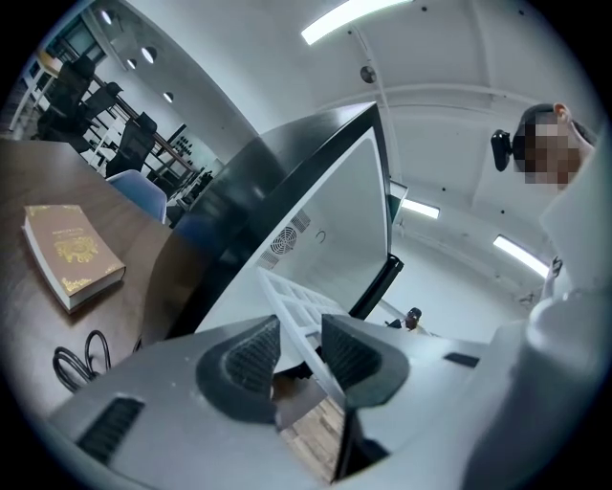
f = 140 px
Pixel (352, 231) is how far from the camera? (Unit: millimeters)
399 mm

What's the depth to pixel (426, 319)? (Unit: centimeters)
213.0 cm

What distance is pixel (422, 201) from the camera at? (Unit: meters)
2.342 m

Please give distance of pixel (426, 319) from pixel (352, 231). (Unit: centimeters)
320.1 cm

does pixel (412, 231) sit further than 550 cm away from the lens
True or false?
false

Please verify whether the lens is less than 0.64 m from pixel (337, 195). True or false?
true

